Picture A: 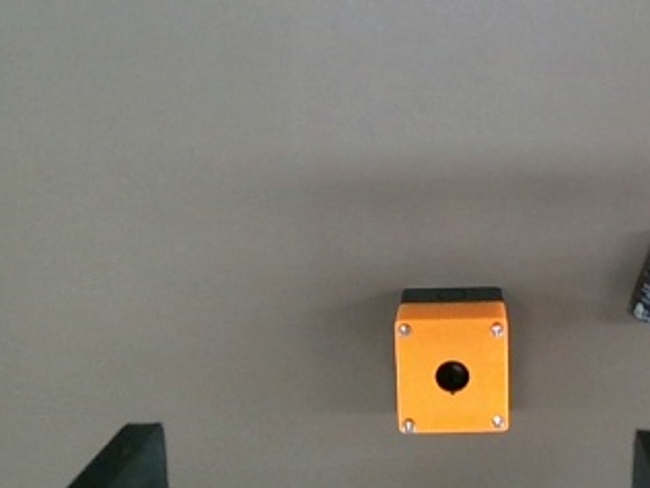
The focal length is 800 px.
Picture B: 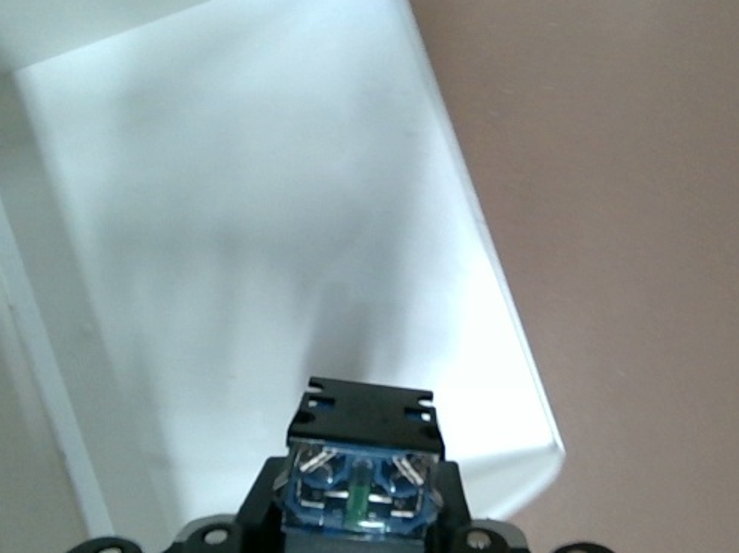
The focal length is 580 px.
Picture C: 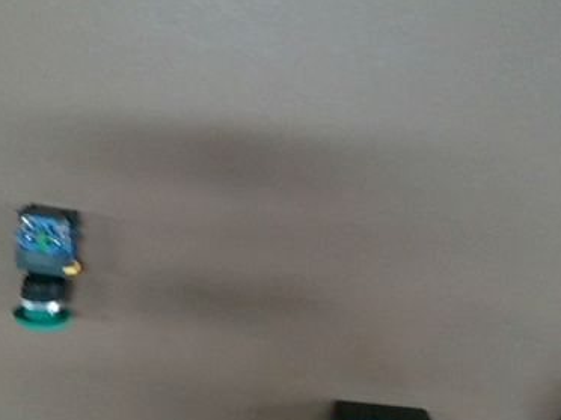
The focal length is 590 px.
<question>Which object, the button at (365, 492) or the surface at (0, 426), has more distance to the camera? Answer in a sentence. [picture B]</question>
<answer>The surface at (0, 426) is further.</answer>
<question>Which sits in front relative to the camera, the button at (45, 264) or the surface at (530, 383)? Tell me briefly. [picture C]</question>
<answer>Closer: the button at (45, 264)</answer>
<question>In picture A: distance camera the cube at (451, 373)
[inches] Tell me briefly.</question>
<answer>20.7 inches.</answer>
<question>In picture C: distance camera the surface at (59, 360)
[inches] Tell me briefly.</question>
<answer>16.0 inches.</answer>
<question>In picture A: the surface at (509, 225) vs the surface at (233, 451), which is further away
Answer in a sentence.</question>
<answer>The surface at (233, 451) is more distant.</answer>
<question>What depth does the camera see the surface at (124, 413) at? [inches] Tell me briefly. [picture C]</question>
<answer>16.5 inches or so.</answer>
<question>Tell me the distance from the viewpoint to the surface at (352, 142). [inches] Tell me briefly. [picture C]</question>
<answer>15.0 inches or so.</answer>
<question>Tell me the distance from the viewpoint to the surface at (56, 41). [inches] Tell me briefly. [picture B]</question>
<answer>About 11.1 inches.</answer>
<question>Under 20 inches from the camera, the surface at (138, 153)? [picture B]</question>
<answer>Yes</answer>
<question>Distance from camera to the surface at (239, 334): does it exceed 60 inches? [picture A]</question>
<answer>No</answer>
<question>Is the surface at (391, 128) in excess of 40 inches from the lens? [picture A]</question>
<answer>No</answer>
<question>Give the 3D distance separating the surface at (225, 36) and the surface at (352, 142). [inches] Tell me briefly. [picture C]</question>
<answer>Roughly 4.0 inches.</answer>
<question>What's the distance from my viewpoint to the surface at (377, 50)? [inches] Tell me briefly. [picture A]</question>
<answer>Looks like 20.7 inches.</answer>
